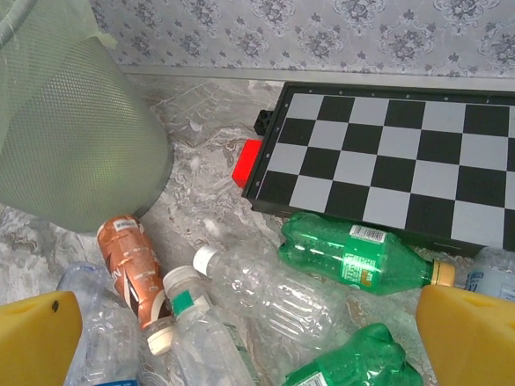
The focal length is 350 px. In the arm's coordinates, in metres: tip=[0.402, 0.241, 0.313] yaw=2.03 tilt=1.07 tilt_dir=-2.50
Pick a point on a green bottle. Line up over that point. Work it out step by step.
Green bottle: at (368, 258)
Where the gripper would land: (340, 371)
Offset right in the picture: about 0.041 m
Offset up in the picture: about 0.087 m
Picture right, in the arm's axes = (cos(yaw), sin(yaw)) = (cos(2.03), sin(2.03)) = (-0.443, 0.896)
Picture up, in the arm's axes = (-sin(yaw), cos(yaw)) = (-0.896, -0.443)
Move = offset right * picture right + offset up * picture up = 0.041 * (-0.443, 0.896) + 0.087 * (-0.896, -0.443) = (-0.096, -0.002) m
Target = tip + move = (0.402, 0.241) + (-0.096, -0.002) = (0.306, 0.239) m
Distance to move = sqrt((-0.096)^2 + (-0.002)^2) = 0.096 m
Lined up before the move (within 0.02 m)? 0.096 >= 0.02, so no
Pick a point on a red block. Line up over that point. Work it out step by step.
Red block: at (253, 146)
Where the gripper would land: (340, 371)
Offset right in the picture: about -0.070 m
Offset up in the picture: about 0.262 m
Picture right, in the arm's axes = (cos(yaw), sin(yaw)) = (cos(2.03), sin(2.03)) = (-0.443, 0.896)
Picture up, in the arm's axes = (-sin(yaw), cos(yaw)) = (-0.896, -0.443)
Move = offset right * picture right + offset up * picture up = -0.070 * (-0.443, 0.896) + 0.262 * (-0.896, -0.443) = (-0.204, -0.179) m
Target = tip + move = (0.402, 0.241) + (-0.204, -0.179) = (0.198, 0.062) m
Distance to move = sqrt((-0.204)^2 + (-0.179)^2) = 0.271 m
Lined up before the move (within 0.02 m)? 0.271 >= 0.02, so no
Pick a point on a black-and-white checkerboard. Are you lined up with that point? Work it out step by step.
Black-and-white checkerboard: at (429, 162)
Where the gripper would land: (340, 371)
Offset right in the picture: about 0.122 m
Offset up in the picture: about 0.185 m
Picture right, in the arm's axes = (cos(yaw), sin(yaw)) = (cos(2.03), sin(2.03)) = (-0.443, 0.896)
Picture up, in the arm's axes = (-sin(yaw), cos(yaw)) = (-0.896, -0.443)
Move = offset right * picture right + offset up * picture up = 0.122 * (-0.443, 0.896) + 0.185 * (-0.896, -0.443) = (-0.220, 0.027) m
Target = tip + move = (0.402, 0.241) + (-0.220, 0.027) = (0.182, 0.268) m
Distance to move = sqrt((-0.220)^2 + 0.027^2) = 0.222 m
Lined up (within 0.02 m)? 0.222 >= 0.02, so no
